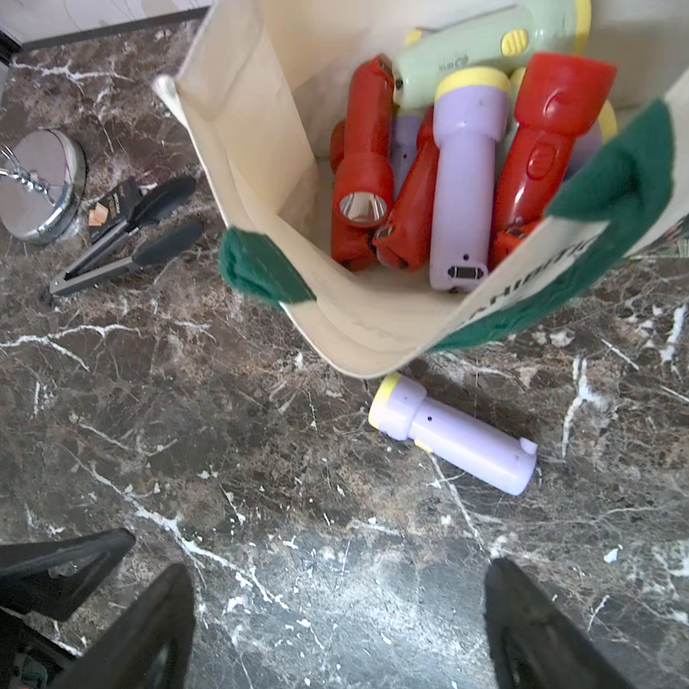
[INFO] the lilac flashlight at x=496, y=458 z-depth: 11.1 inches
[INFO] the lilac flashlight at x=496, y=458 lateral side: right
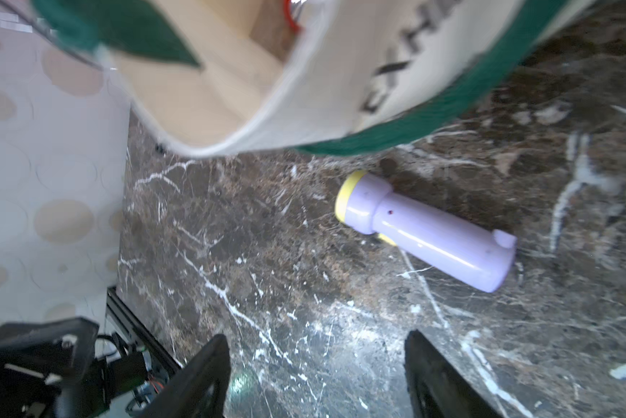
[INFO] the lilac flashlight at x=472, y=253 z-depth: 6.1 inches
[INFO] the lilac flashlight at x=472, y=253 lateral side: right
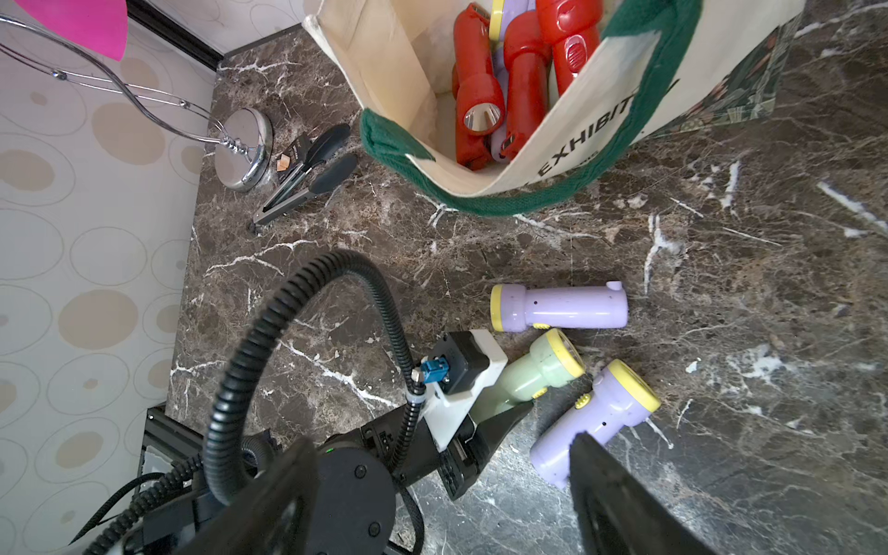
[INFO] the lilac flashlight at x=565, y=307 z-depth: 11.3 inches
[INFO] the lilac flashlight at x=565, y=307 lateral side: right
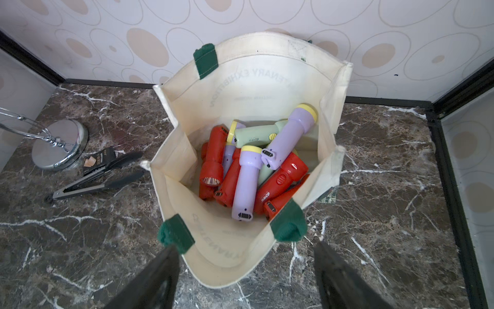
[INFO] the lilac flashlight at x=230, y=147 z-depth: 14.3 inches
[INFO] the lilac flashlight at x=230, y=147 lateral side: left
